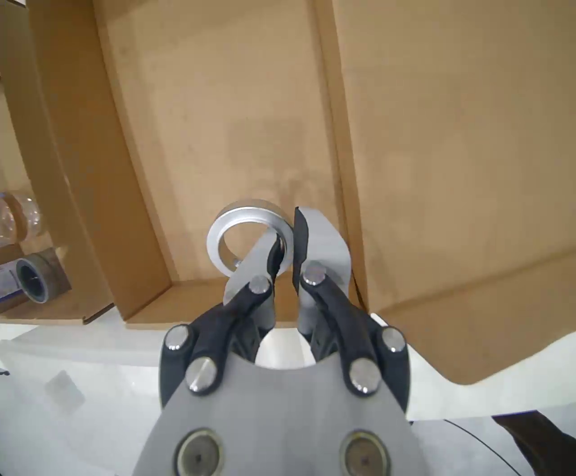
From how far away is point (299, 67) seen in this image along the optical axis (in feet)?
0.548

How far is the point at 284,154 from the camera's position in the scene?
188mm

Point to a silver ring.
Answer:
[216,239]

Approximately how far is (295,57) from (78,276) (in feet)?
0.922

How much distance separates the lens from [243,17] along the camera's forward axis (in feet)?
0.538

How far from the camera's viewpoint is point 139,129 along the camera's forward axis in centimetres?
20.5

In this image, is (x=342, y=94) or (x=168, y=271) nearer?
(x=342, y=94)

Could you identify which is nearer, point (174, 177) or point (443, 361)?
point (443, 361)

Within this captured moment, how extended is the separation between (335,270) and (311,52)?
16.9 cm

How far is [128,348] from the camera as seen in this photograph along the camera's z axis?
0.975 feet

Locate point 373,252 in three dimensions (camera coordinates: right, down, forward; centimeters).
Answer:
(5.2, 1.4, 13.1)

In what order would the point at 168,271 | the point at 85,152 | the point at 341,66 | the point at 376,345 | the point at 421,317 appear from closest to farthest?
the point at 376,345, the point at 341,66, the point at 421,317, the point at 85,152, the point at 168,271

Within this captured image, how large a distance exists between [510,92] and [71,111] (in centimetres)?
31.6

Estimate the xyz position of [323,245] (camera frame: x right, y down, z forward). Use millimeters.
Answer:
(17, 8, 102)

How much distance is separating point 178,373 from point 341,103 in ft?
0.475

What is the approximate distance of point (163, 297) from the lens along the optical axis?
221 millimetres

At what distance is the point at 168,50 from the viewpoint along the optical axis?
7.10 inches

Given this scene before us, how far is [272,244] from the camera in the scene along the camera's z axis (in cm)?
11.5
